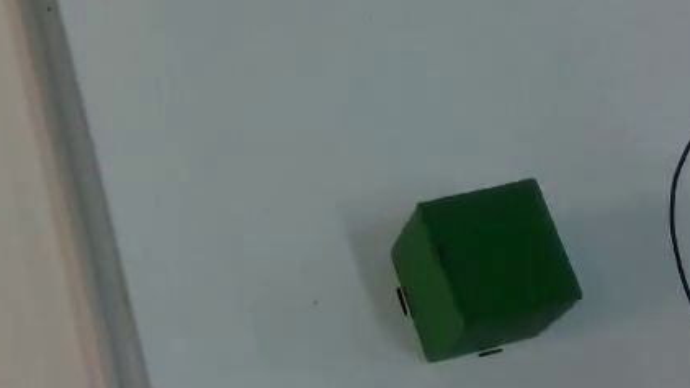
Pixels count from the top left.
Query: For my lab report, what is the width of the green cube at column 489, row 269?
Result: Looks like 71 mm.
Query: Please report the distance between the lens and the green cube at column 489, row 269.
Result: Roughly 363 mm.
